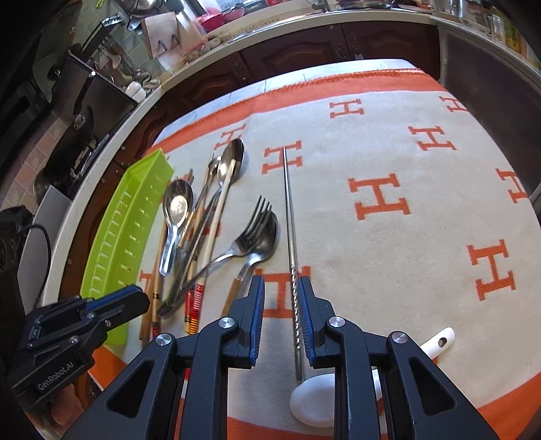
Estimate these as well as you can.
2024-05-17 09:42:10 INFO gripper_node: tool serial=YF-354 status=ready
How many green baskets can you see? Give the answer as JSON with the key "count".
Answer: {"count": 1}
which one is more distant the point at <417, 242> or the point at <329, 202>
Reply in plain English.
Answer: Of the point at <417, 242> and the point at <329, 202>, the one farther from the camera is the point at <329, 202>.
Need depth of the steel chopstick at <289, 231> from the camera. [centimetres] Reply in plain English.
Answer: The depth at the steel chopstick at <289, 231> is 18.4 cm.
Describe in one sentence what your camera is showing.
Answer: A black gripper reaches over a table with a white and orange patterned cloth, where spoons, a fork, chopsticks and a white utensil lie near a green basket, with a kitchen counter behind.
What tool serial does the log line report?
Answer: The tool serial reported is YF-354.
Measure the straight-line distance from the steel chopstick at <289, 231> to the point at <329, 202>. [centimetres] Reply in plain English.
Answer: The segment joining the steel chopstick at <289, 231> and the point at <329, 202> has a length of 4.4 cm.
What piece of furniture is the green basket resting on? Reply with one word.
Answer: Table
